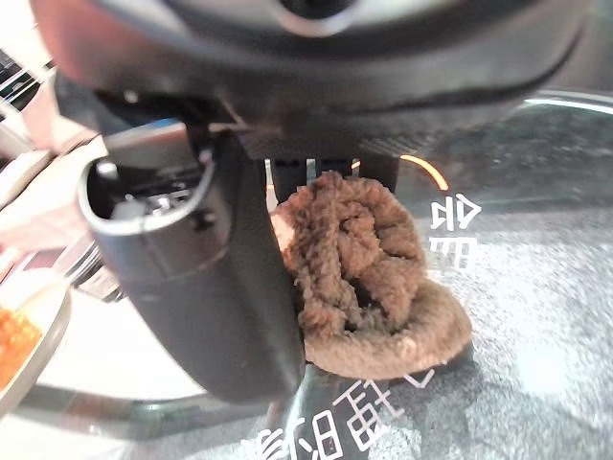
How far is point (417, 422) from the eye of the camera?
118 millimetres

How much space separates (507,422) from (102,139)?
0.494ft

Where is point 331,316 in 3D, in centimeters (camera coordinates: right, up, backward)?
(0.7, -2.2, -7.9)

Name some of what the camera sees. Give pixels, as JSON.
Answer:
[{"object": "bunched cloth", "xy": [359, 279]}]

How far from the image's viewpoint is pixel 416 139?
64mm

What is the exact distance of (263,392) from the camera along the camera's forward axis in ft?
0.255

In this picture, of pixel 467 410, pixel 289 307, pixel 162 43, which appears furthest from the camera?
pixel 467 410

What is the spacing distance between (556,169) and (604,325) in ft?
0.294

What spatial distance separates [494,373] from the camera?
11.6cm

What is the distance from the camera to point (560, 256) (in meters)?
0.130

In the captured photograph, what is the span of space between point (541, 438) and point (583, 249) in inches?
3.21

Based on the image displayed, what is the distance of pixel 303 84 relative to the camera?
0.046m

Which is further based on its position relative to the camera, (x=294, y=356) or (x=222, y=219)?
(x=294, y=356)

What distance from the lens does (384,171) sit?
0.331 feet

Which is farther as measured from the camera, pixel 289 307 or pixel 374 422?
pixel 374 422

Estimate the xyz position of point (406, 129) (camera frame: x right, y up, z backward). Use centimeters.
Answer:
(2.0, 2.2, -5.8)

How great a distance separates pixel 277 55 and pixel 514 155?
0.191 meters

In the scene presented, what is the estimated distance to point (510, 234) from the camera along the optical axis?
5.83 inches
